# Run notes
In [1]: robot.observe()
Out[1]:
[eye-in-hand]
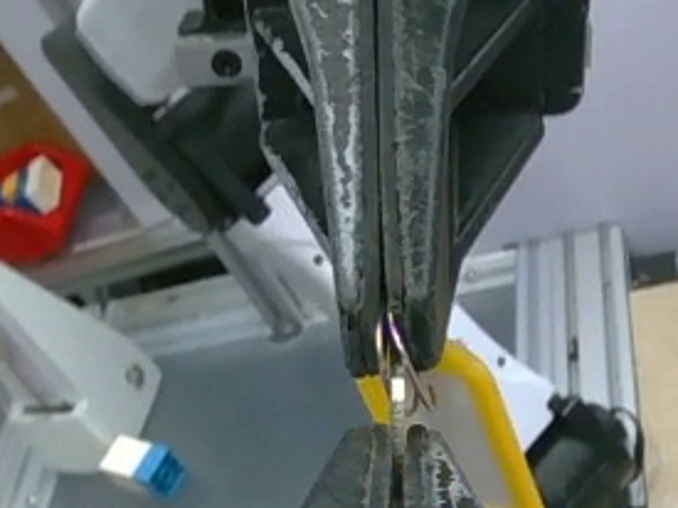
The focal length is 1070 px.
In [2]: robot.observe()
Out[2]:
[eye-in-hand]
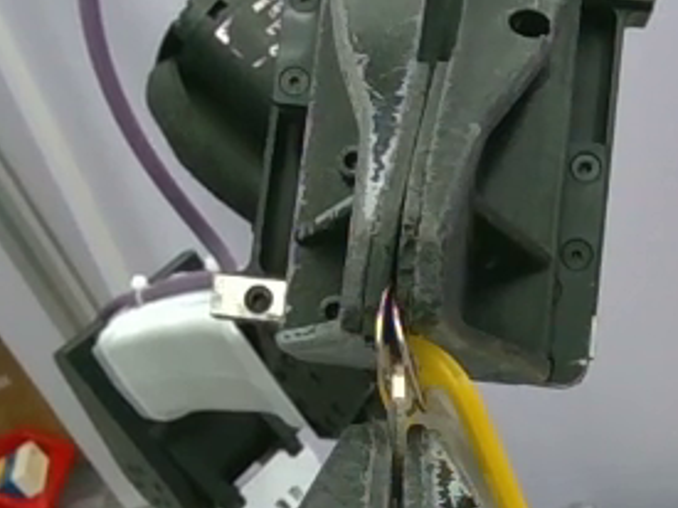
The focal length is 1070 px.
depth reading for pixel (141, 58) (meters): 0.772
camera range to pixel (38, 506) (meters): 1.241
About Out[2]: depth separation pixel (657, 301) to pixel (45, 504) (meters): 0.462
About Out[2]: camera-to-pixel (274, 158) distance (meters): 0.233
